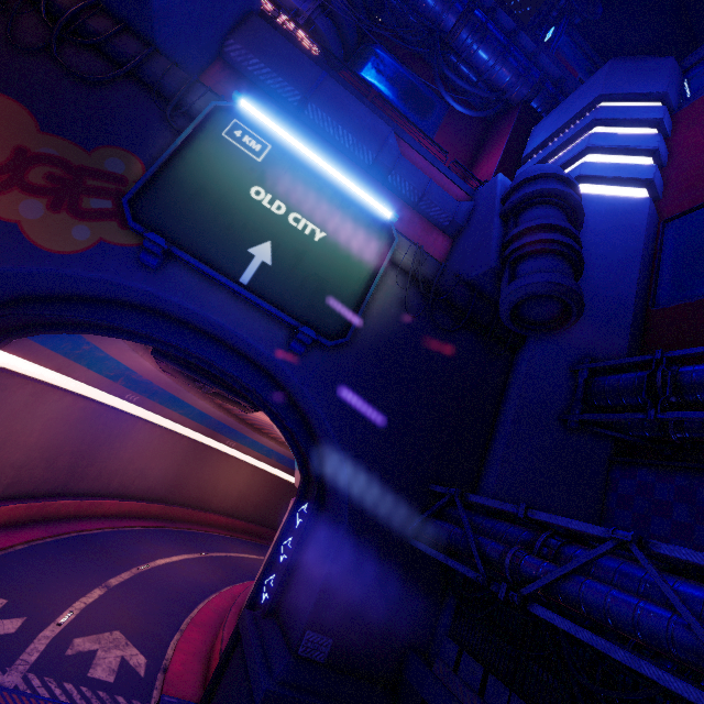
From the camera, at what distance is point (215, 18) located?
13.3 metres

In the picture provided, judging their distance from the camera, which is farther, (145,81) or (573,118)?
(573,118)

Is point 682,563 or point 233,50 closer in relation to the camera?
point 682,563

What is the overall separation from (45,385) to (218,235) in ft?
47.6

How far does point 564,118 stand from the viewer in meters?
24.3

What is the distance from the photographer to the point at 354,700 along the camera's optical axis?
403 inches

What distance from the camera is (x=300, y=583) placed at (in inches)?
468

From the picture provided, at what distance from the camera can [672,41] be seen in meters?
42.3

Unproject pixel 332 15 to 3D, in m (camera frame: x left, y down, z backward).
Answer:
(1.59, -27.67, -28.98)

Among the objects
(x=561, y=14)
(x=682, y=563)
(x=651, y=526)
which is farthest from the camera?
(x=561, y=14)

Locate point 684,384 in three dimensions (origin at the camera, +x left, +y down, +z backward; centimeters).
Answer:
(-1020, 99, -1079)

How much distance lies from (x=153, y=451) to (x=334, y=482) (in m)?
25.3

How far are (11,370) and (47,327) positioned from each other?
5.11 meters

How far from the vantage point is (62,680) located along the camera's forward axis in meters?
11.9

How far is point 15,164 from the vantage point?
380 inches

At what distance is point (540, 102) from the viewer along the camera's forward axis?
29.8 metres

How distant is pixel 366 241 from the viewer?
514 inches

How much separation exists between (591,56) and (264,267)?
153ft

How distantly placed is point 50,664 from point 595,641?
17.1 meters

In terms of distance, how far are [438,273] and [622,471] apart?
31.2ft

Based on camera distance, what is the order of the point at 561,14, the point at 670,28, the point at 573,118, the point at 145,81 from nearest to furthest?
the point at 145,81 → the point at 573,118 → the point at 561,14 → the point at 670,28

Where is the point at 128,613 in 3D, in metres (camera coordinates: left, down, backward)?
(10.98, 12.81, -17.27)

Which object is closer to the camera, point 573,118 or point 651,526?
point 651,526
